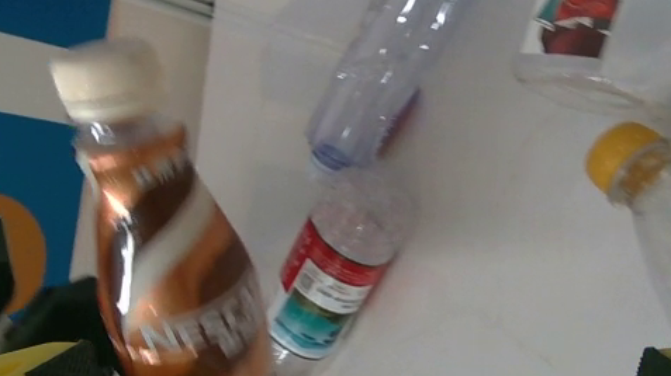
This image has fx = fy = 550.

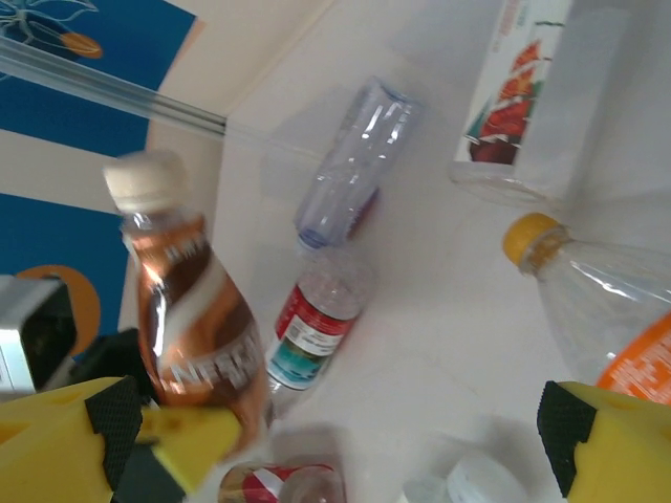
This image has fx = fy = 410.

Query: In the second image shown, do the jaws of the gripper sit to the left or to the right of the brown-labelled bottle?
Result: right
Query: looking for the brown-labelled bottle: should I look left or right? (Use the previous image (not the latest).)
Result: left
